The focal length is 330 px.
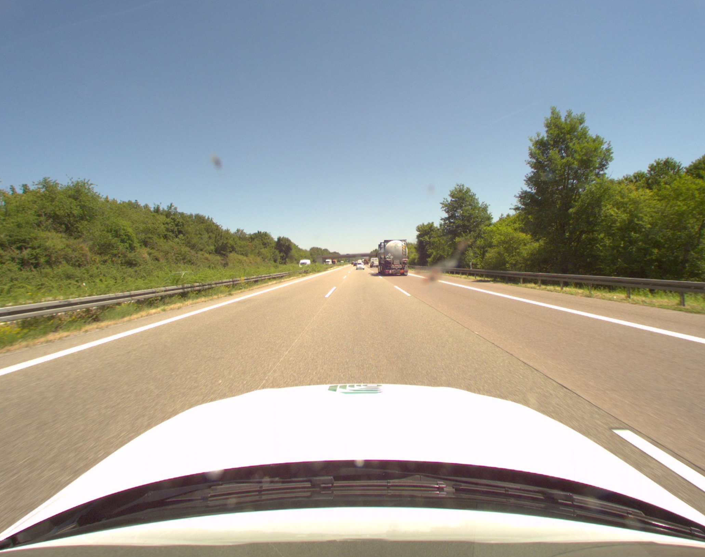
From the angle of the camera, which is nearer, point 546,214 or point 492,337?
point 492,337

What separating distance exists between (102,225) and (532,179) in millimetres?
51608

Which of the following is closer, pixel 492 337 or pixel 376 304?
pixel 492 337

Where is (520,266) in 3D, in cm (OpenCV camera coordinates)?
(1411, -102, 2796)

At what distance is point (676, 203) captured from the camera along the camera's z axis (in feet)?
44.1

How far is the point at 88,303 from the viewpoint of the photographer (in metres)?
9.50

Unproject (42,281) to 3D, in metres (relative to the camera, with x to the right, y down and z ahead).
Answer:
(-28.72, 0.24, 30.61)

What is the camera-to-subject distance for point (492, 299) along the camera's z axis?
12614 millimetres

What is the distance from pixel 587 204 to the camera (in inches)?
746

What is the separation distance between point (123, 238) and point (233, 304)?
4115cm

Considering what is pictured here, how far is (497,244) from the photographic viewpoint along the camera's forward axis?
29702mm

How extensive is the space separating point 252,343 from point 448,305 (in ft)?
23.2

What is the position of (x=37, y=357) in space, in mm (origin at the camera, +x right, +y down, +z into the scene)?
(-5489, 1341, 5830)

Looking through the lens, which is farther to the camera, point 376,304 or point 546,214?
point 546,214

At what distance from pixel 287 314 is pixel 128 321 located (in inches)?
181

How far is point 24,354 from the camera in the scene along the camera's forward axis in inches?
236

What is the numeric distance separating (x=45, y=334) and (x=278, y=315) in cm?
541

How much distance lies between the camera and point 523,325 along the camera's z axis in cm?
763

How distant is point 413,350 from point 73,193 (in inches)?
2053

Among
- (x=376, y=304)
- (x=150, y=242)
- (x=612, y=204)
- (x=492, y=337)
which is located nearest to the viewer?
(x=492, y=337)

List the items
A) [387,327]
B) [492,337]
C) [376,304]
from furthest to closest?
1. [376,304]
2. [387,327]
3. [492,337]

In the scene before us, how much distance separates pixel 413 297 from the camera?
559 inches

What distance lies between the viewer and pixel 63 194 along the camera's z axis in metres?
41.7
